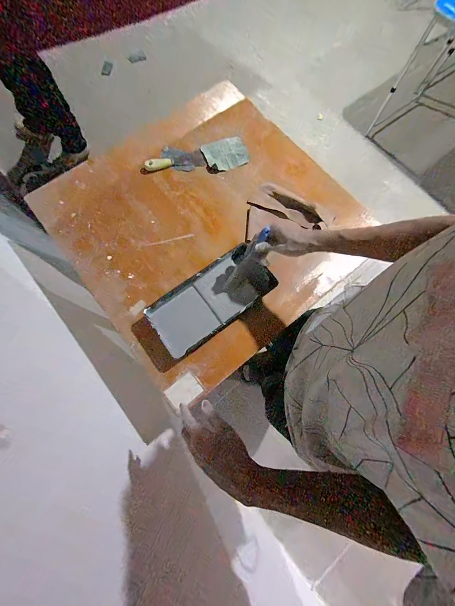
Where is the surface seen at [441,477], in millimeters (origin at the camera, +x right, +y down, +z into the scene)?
(152, 124, 187)

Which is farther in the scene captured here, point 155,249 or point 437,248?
point 155,249

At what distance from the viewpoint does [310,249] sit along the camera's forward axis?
54.9cm

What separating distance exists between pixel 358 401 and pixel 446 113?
105.07 inches

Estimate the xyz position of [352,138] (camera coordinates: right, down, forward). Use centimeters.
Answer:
(88.0, -116.7, 186.0)

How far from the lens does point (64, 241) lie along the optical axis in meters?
0.738

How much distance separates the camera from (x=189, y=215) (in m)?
0.776

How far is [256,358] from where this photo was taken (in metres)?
0.666

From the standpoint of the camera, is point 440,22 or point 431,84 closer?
point 440,22

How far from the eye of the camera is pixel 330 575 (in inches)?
47.00

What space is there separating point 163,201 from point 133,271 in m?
0.228

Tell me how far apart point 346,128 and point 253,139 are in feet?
4.644

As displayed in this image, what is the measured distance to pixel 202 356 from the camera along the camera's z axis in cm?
68.6

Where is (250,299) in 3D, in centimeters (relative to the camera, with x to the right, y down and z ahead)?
(6.1, -1.0, 69.5)

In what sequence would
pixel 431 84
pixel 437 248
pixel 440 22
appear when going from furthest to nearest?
pixel 431 84 → pixel 440 22 → pixel 437 248

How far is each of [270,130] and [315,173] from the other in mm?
198

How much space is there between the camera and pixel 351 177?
77.95 inches

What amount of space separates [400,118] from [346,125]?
0.565 m

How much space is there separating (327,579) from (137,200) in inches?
68.73

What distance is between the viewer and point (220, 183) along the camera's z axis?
31.65 inches

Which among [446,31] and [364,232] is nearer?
[364,232]

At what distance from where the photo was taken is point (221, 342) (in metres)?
0.692

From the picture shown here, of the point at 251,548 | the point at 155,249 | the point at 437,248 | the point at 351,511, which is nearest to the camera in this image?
the point at 437,248
